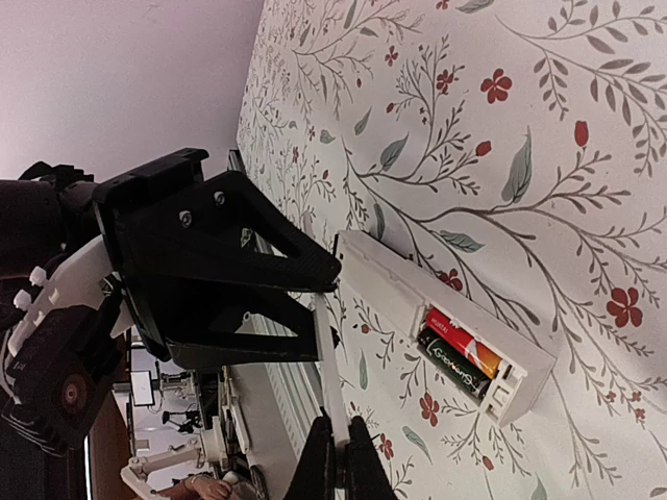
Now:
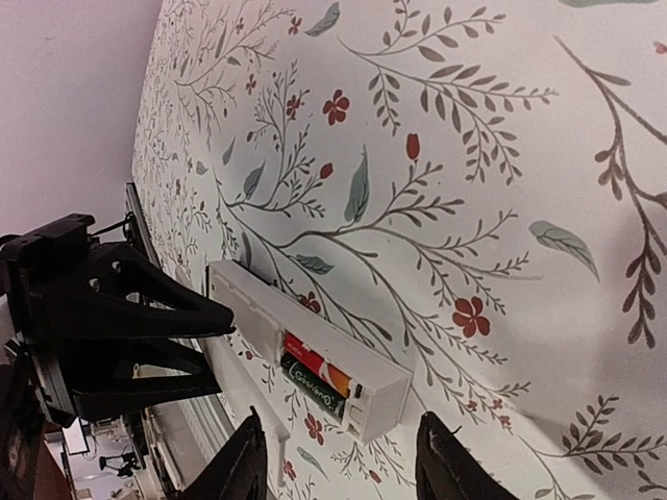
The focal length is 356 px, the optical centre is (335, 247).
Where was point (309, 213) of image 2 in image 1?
[460, 189]
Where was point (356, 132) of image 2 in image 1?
[519, 113]
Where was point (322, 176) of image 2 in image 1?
[478, 153]
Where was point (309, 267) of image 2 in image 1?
[454, 244]
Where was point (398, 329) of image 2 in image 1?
[548, 314]
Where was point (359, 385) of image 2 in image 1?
[509, 367]
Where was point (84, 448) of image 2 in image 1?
[150, 401]
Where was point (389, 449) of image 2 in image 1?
[511, 436]
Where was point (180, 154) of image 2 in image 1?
[300, 122]
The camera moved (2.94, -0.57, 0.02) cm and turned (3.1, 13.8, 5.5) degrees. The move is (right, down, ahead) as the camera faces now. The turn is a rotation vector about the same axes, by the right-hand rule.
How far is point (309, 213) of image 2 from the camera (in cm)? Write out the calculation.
Match in image 1: (460, 189)
Lens distortion: too large to triangulate
Depth ≈ 17.1 cm
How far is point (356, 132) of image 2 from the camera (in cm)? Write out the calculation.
Match in image 1: (519, 113)
Lens distortion: too large to triangulate
Depth ≈ 14.3 cm
